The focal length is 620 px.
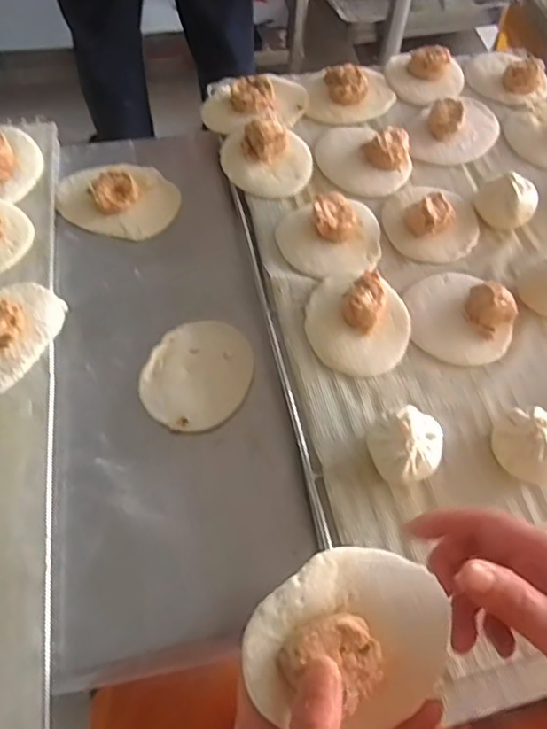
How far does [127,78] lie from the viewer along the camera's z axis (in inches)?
48.11

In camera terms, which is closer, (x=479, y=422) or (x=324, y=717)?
(x=324, y=717)

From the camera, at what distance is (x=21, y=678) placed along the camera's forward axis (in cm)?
43.3

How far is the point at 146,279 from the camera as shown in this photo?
0.59 metres

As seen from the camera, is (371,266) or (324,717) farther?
(371,266)

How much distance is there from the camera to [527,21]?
779mm

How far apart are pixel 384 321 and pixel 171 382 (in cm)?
18.8

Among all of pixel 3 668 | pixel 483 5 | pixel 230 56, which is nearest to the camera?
pixel 3 668

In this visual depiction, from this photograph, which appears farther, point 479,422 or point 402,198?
point 402,198

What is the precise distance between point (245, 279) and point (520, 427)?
0.29 meters

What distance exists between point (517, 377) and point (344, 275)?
6.68 inches

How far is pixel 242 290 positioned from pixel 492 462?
274 mm

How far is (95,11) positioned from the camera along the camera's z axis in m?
1.09

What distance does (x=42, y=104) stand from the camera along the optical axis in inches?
78.15

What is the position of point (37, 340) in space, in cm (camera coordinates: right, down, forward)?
(-19.4, -2.1, 51.9)

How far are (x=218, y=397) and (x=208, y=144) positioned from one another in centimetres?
29.4

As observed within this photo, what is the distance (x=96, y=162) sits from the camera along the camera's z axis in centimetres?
63.6

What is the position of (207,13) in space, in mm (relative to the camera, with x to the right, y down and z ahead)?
(-128, -682, 1153)

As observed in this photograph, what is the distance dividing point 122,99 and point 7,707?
112.7cm

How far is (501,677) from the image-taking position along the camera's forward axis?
420mm

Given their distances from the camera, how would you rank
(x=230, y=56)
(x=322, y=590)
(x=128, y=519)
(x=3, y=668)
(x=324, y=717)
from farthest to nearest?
(x=230, y=56), (x=128, y=519), (x=3, y=668), (x=322, y=590), (x=324, y=717)

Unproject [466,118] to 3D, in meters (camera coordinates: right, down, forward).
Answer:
(0.207, -0.264, 0.632)

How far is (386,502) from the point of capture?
465 millimetres
